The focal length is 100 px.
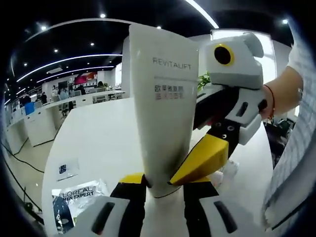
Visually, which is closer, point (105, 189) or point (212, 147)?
point (212, 147)

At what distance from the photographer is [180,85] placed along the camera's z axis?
6.5 cm

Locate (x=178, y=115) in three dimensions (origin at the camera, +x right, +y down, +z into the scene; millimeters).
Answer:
(11, -7, 71)

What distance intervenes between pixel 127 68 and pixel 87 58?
3.276 meters

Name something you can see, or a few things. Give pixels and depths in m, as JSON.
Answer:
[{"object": "upright Revitalift tube", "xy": [165, 99], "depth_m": 0.063}, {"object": "bench", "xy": [98, 138], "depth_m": 0.266}]

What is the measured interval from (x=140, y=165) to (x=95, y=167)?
0.094m

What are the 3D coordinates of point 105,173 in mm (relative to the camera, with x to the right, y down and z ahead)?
(-105, 90, 156)

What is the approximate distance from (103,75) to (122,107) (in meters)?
5.765

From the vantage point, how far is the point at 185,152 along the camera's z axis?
3.57 inches

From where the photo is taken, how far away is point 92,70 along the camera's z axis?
168.77 inches

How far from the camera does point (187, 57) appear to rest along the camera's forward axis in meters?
0.060

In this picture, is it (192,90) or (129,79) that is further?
(129,79)

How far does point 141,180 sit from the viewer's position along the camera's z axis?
8.7cm

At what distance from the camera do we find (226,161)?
0.216 ft

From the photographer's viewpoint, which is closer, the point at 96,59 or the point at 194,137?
the point at 194,137

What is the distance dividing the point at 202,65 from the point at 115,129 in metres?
2.653

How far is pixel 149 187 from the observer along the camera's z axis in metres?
0.095

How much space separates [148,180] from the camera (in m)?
0.091
